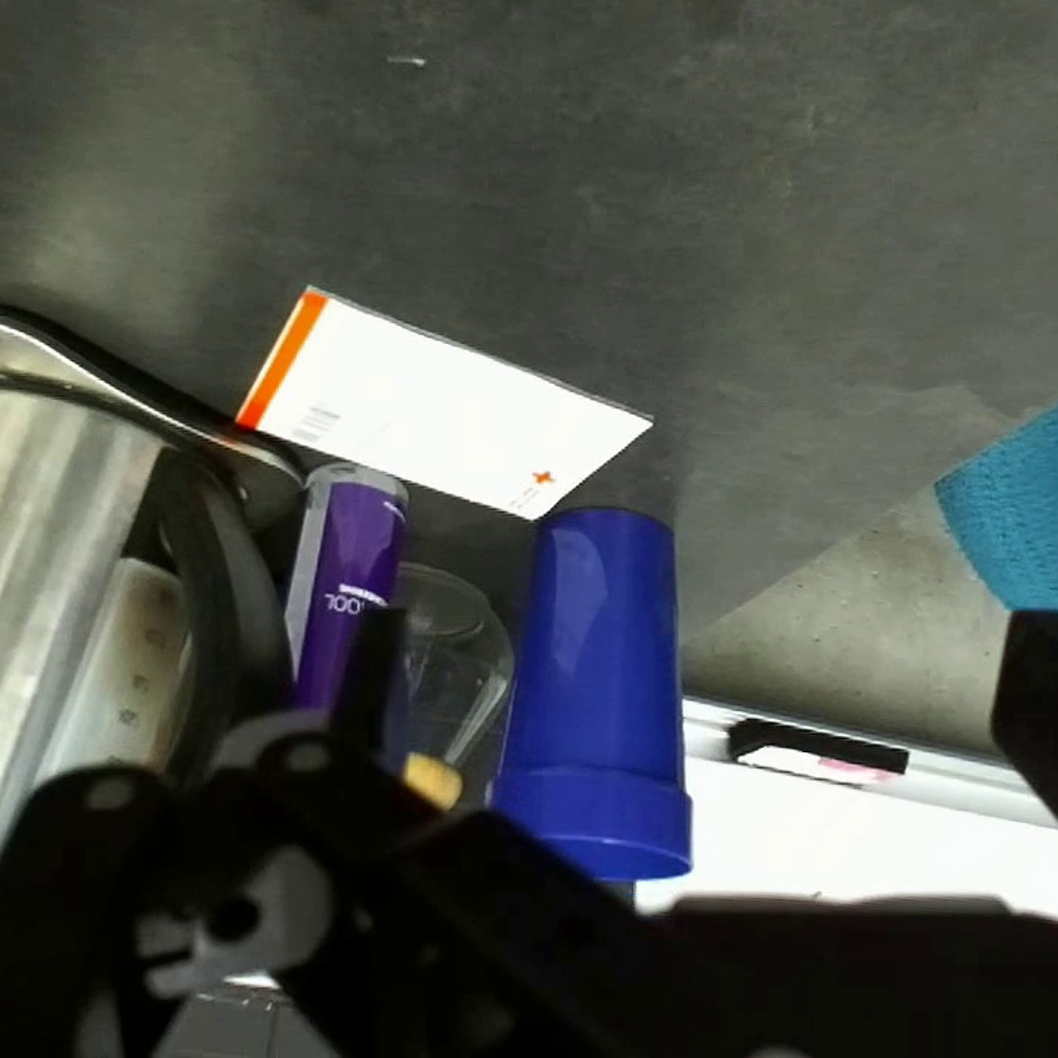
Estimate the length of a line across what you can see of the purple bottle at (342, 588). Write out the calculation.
Physical size ≈ 4.2 cm
Edges: (291, 580), (391, 597)
Apparent size = √((391 − 291)² + (597 − 580)²) = 101 px
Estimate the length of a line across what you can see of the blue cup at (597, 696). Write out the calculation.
Physical size ≈ 7.1 cm
Edges: (510, 702), (679, 692)
Apparent size = √((679 − 510)² + (702 − 692)²) = 169 px
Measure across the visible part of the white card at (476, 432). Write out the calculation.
Physical size ≈ 14.3 cm
Edges: (269, 352), (589, 476)
Apparent size = √((589 − 269)² + (476 − 352)²) = 343 px
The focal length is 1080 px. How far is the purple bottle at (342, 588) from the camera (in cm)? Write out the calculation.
Distance from the camera = focal length × physical size ÷ apparent size = 1080 × 4.2 ÷ 101 = 44.9 cm
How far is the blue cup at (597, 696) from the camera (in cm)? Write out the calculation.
Distance from the camera = focal length × physical size ÷ apparent size = 1080 × 7.1 ÷ 169 = 45.4 cm
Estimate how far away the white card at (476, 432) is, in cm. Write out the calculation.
Distance from the camera = focal length × physical size ÷ apparent size = 1080 × 14.3 ÷ 343 = 45.0 cm
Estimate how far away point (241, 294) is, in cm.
37.6
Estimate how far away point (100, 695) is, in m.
0.380
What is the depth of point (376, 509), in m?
0.464
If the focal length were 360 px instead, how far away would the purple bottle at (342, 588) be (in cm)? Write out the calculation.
Distance from the camera = focal length × physical size ÷ apparent size = 360 × 4.2 ÷ 101 = 15.0 cm
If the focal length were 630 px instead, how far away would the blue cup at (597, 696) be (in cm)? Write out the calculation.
Distance from the camera = focal length × physical size ÷ apparent size = 630 × 7.1 ÷ 169 = 26.5 cm
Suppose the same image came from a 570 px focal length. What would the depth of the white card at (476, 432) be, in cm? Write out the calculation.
Distance from the camera = focal length × physical size ÷ apparent size = 570 × 14.3 ÷ 343 = 23.8 cm
